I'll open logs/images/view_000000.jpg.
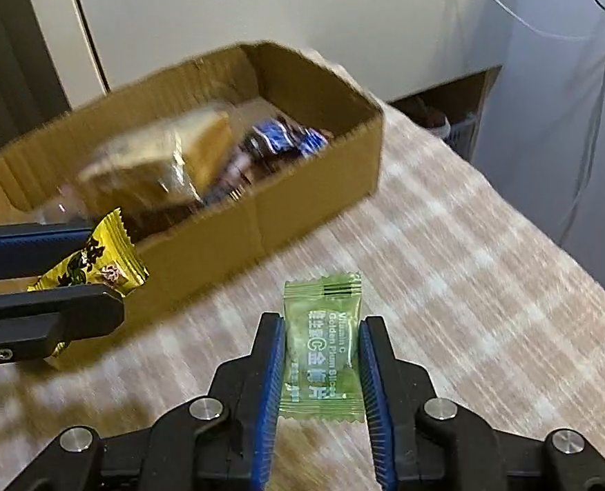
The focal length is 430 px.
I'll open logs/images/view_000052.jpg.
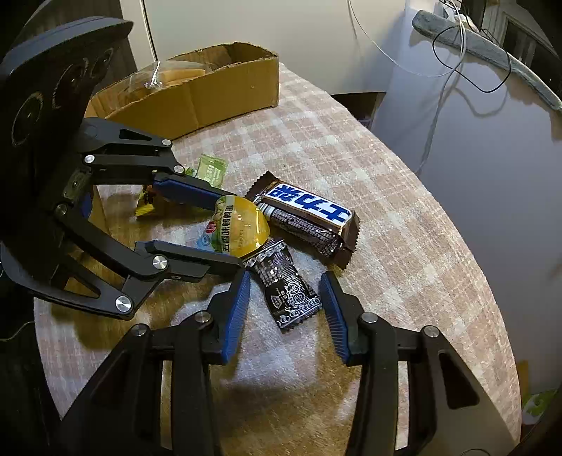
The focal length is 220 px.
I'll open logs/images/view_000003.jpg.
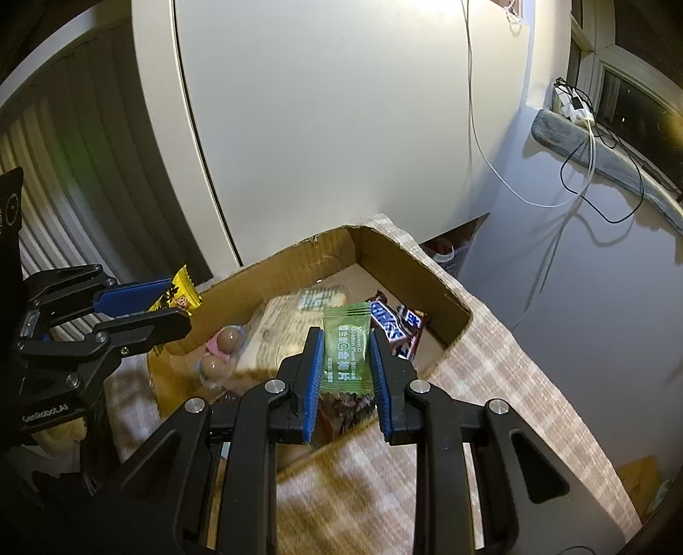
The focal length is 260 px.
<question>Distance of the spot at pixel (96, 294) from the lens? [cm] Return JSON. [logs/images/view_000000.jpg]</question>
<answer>{"result_cm": 10.9}</answer>
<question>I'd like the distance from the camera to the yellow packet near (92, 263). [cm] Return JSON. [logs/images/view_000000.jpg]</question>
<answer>{"result_cm": 12.2}</answer>
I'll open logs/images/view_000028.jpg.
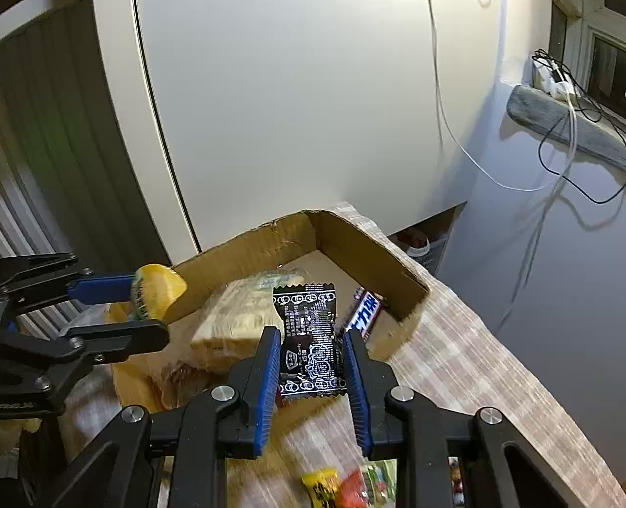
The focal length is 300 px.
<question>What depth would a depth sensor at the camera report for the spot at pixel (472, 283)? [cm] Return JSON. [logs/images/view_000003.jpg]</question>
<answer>{"result_cm": 79.2}</answer>
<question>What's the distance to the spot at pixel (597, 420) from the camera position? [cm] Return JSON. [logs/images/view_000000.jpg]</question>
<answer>{"result_cm": 18.0}</answer>
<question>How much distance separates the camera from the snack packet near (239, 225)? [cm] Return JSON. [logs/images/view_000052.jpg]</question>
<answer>{"result_cm": 12.5}</answer>
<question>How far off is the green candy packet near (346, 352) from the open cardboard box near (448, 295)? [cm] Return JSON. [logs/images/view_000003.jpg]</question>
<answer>{"result_cm": 13.6}</answer>
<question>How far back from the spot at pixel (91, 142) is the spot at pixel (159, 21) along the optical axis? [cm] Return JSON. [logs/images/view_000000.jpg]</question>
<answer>{"result_cm": 4.7}</answer>
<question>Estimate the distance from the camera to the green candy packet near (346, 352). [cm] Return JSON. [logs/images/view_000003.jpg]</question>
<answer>{"result_cm": 12.4}</answer>
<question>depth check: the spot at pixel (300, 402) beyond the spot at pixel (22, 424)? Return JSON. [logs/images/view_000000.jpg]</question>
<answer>{"result": false}</answer>
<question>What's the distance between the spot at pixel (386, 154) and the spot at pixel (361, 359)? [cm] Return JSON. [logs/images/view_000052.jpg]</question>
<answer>{"result_cm": 18.6}</answer>
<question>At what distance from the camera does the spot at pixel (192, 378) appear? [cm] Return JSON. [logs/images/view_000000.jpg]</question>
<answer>{"result_cm": 22.0}</answer>
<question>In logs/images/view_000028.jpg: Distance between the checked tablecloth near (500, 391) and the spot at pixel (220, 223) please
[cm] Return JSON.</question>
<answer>{"result_cm": 37.6}</answer>
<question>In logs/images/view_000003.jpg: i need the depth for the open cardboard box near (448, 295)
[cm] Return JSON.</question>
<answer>{"result_cm": 22.2}</answer>
